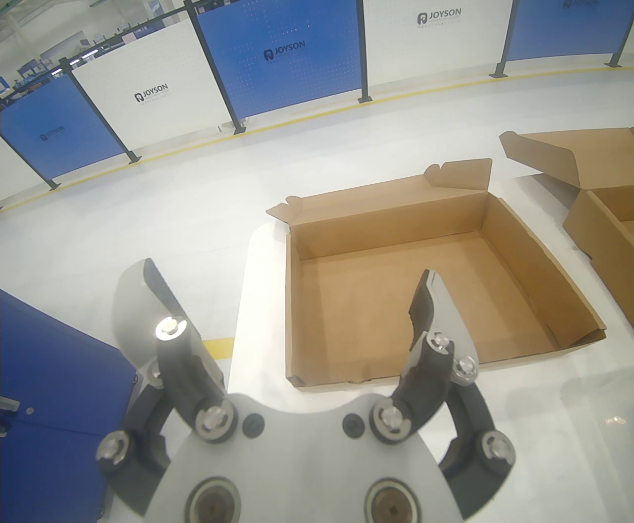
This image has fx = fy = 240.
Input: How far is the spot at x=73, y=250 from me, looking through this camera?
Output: 80.2 inches
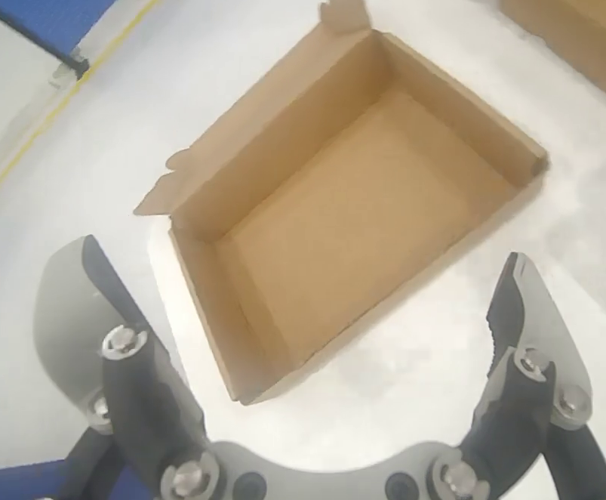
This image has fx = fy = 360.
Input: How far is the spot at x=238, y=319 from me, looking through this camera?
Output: 15.7 inches
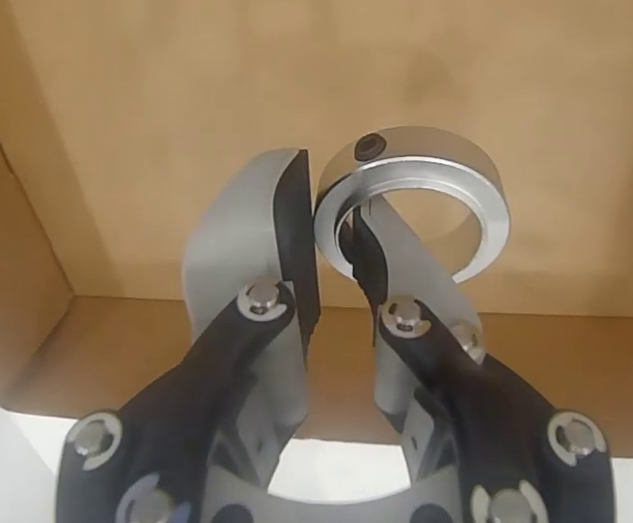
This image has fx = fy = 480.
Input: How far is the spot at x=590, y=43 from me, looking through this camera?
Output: 5.6 inches
